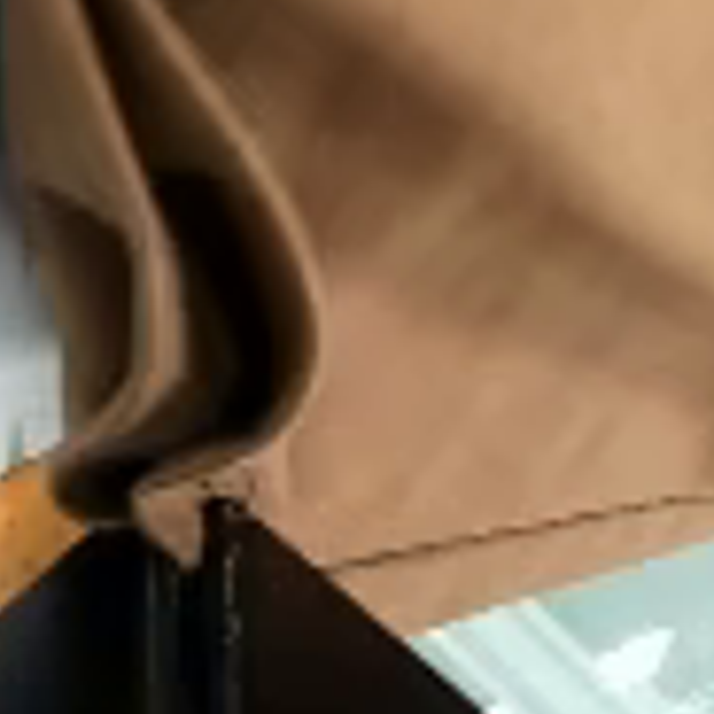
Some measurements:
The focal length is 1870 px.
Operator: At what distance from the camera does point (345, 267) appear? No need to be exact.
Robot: Point (345, 267) sits 19cm from the camera.
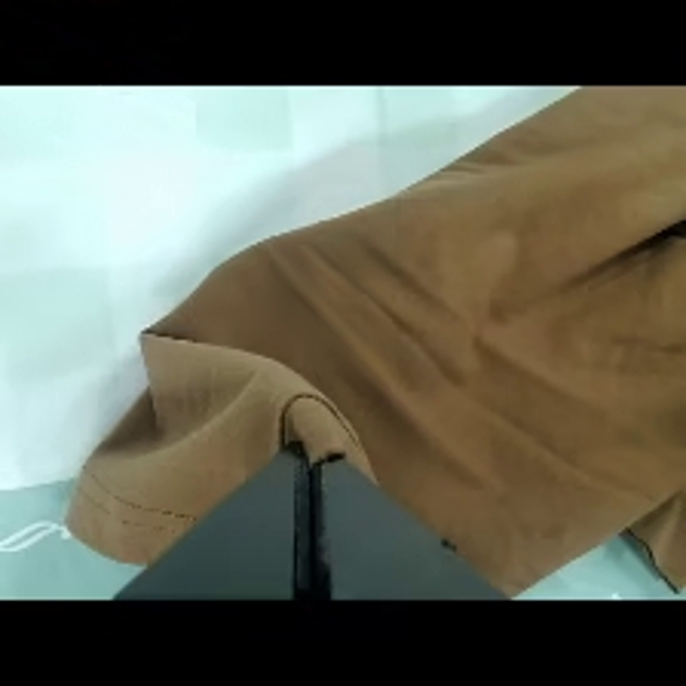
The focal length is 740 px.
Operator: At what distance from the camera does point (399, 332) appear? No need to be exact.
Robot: Point (399, 332) sits 31cm from the camera.
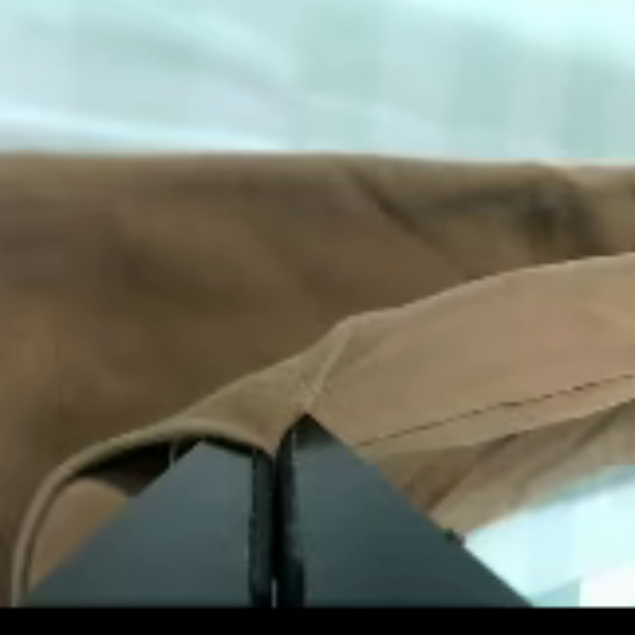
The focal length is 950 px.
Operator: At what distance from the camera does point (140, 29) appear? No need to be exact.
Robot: Point (140, 29) sits 26cm from the camera.
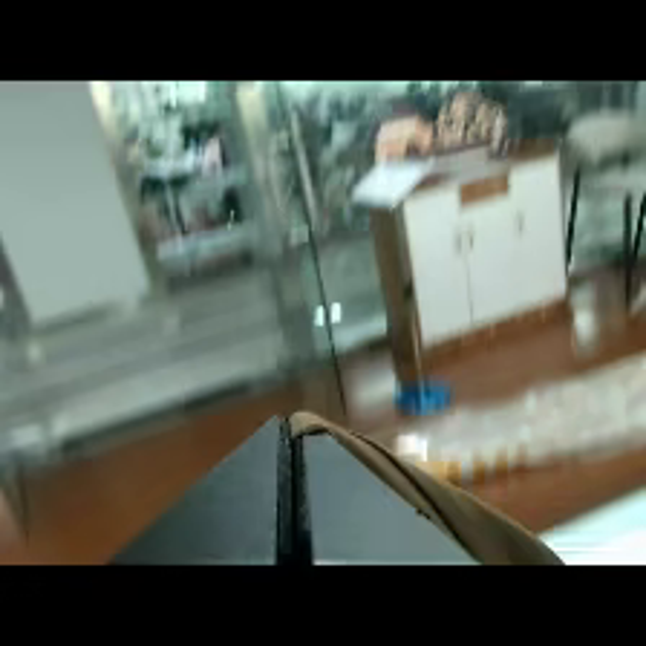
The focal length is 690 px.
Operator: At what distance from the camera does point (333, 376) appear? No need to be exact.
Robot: Point (333, 376) sits 302cm from the camera.
